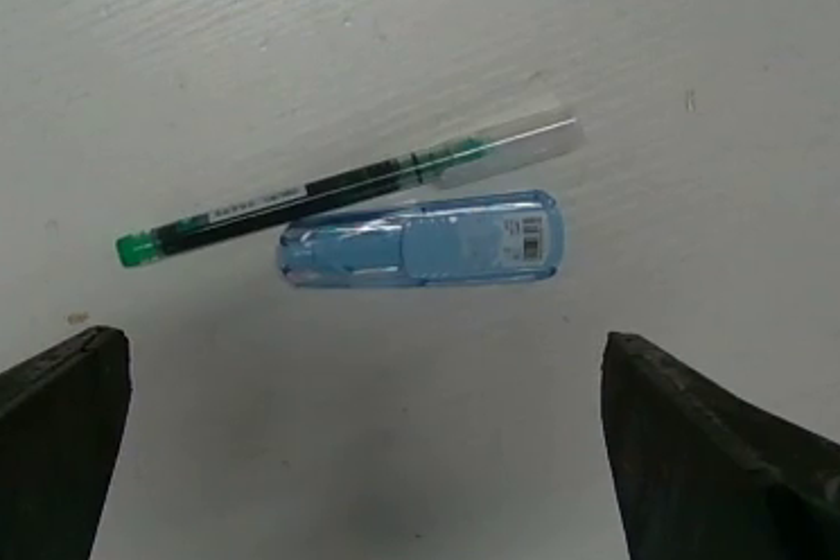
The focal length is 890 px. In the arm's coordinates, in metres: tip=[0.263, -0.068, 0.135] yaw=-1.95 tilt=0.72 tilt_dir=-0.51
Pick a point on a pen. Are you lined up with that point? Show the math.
Pen: pixel (491, 152)
Where the gripper would land if lowered straight down: (332, 240)
Offset right in the image ≈ 0.048 m
Offset up in the image ≈ 0.025 m
Image right, in the arm's axes = (cos(yaw), sin(yaw)) = (cos(-1.95), sin(-1.95)) = (-0.370, -0.929)
Image up, in the arm's axes = (-sin(yaw), cos(yaw)) = (0.929, -0.370)
Move = offset right × image right + offset up × image up = 0.048 × (-0.370, -0.929) + 0.025 × (0.929, -0.370) = (0.005, -0.054) m
Target = tip + move = (0.263, -0.068) + (0.005, -0.054) = (0.268, -0.122) m
Length of the move = √(0.005² + (-0.054)²) = 0.054 m
Lined up (within 0.02 m)? 0.054 ≥ 0.02, so no
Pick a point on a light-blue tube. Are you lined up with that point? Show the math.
Light-blue tube: pixel (495, 238)
Where the gripper would land if lowered straight down: (332, 240)
Offset right in the image ≈ 0.048 m
Offset up in the image ≈ 0.001 m
Image right, in the arm's axes = (cos(yaw), sin(yaw)) = (cos(-1.95), sin(-1.95)) = (-0.370, -0.929)
Image up, in the arm's axes = (-sin(yaw), cos(yaw)) = (0.929, -0.370)
Move = offset right × image right + offset up × image up = 0.048 × (-0.370, -0.929) + 0.001 × (0.929, -0.370) = (-0.017, -0.045) m
Target = tip + move = (0.263, -0.068) + (-0.017, -0.045) = (0.246, -0.113) m
Length of the move = √((-0.017)² + (-0.045)²) = 0.048 m
Lined up (within 0.02 m)? 0.048 ≥ 0.02, so no
